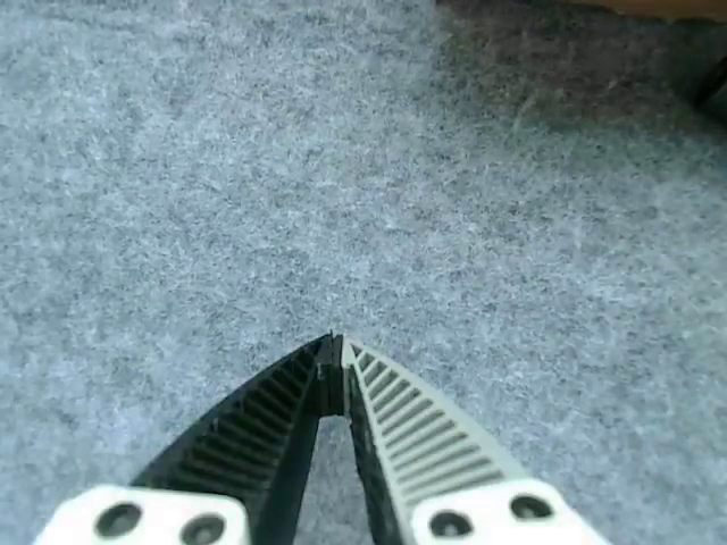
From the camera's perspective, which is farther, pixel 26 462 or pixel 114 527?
pixel 26 462

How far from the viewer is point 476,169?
0.137 metres

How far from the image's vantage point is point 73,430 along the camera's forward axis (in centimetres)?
13.3

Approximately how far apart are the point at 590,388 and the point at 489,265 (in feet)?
0.134

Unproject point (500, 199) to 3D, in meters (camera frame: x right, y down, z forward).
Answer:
(0.038, -0.018, 0.137)

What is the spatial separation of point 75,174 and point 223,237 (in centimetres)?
4.3

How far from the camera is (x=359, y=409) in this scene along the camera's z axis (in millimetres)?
107

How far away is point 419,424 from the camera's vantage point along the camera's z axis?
0.094 metres

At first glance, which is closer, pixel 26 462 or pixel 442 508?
pixel 442 508

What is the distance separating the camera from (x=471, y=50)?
140mm

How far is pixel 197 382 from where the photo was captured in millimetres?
133

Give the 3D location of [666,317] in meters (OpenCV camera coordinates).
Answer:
(0.081, 0.013, 0.135)

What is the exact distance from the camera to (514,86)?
139 millimetres

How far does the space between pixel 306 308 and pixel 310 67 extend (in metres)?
0.065

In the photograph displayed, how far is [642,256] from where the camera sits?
5.34 inches

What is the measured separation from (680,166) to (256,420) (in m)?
0.125

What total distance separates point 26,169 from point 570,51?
149mm

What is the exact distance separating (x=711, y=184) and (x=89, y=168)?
16.5cm

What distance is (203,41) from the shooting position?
0.140 m

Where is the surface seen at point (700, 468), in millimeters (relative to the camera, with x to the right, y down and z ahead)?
(89, 52, 133)

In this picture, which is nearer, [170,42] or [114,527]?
[114,527]
